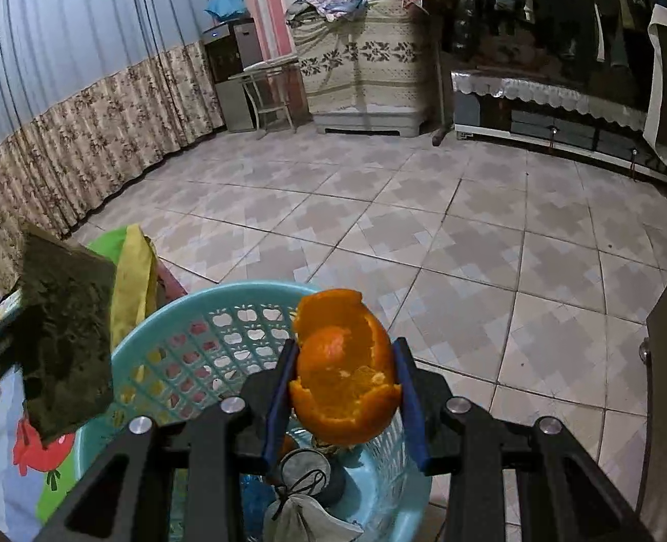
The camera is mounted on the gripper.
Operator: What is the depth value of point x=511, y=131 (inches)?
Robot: Its depth is about 54.5 in.
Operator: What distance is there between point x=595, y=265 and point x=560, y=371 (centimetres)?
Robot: Somewhere around 44.4 cm.
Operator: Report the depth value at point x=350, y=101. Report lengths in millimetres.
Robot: Roughly 1685 mm from the viewpoint.
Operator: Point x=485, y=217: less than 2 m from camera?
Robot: Yep
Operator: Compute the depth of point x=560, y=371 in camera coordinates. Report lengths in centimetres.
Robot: I'd say 57.2 cm.
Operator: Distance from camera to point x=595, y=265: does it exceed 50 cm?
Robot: Yep
